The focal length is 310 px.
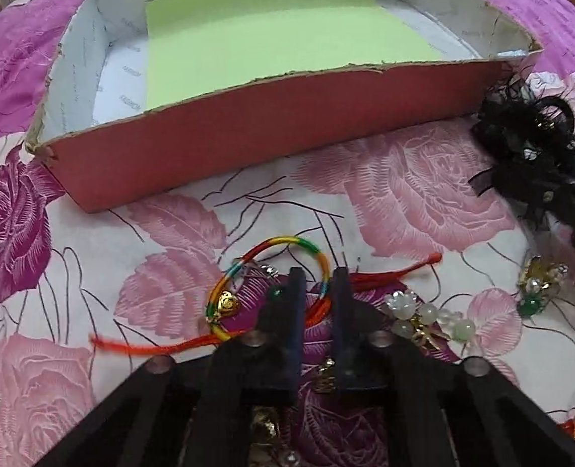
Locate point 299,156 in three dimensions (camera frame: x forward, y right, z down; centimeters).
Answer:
(13.0, 0.5, -3.3)

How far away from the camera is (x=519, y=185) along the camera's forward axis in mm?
115

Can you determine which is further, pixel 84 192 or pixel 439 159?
pixel 439 159

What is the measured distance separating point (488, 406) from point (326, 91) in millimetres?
108

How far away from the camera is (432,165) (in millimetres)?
129

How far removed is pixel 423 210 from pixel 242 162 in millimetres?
78

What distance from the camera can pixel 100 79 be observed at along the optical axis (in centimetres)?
16.0

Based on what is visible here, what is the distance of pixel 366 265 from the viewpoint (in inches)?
4.32

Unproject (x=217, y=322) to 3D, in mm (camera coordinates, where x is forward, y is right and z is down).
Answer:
(99, -23, 30)

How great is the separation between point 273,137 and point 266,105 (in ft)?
0.063

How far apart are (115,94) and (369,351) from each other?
185 millimetres

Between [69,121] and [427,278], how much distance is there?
173 mm

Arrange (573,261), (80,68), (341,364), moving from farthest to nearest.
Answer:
(80,68) > (573,261) > (341,364)

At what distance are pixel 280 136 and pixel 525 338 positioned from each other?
0.426 ft

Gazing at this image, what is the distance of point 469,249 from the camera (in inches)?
4.38

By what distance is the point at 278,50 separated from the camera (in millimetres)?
170

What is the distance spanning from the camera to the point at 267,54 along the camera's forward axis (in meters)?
0.167

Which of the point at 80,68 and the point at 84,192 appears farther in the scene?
the point at 80,68

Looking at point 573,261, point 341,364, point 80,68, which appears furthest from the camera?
point 80,68

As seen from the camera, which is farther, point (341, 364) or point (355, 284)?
point (355, 284)

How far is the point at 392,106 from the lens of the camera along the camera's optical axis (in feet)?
0.392

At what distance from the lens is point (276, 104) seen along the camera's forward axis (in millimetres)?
99

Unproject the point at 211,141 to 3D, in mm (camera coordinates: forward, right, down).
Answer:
(107, -28, -33)
